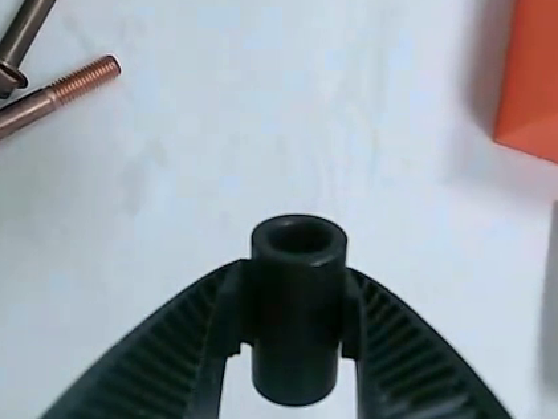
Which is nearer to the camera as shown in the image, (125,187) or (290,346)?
(290,346)

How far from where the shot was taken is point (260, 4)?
10.38 inches

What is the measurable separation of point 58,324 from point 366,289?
144 millimetres

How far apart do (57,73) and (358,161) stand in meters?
0.128

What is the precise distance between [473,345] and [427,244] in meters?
0.049

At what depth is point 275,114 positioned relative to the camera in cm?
25.8

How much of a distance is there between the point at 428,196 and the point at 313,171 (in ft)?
0.181

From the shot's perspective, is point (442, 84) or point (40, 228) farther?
point (442, 84)

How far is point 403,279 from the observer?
25.9 centimetres

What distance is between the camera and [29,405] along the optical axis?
0.222 m

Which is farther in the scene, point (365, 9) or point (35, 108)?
point (365, 9)

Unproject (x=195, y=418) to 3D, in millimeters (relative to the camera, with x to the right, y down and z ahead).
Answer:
(-13, 32, 93)

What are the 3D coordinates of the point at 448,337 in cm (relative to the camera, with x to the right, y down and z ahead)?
(7.5, 5.6, 26.0)

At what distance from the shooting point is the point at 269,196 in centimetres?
25.2

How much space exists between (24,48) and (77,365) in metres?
0.121

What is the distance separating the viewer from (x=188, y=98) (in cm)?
25.1

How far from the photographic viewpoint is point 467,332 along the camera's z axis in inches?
10.31

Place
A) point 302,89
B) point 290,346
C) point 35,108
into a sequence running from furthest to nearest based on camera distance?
1. point 302,89
2. point 35,108
3. point 290,346

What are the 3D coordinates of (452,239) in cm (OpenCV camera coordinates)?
(7.9, 1.4, 26.7)

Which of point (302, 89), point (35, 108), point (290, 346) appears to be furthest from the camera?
point (302, 89)

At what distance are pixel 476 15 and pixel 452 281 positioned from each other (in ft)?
0.430

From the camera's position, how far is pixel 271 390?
141mm

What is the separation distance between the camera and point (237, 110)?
0.835 ft
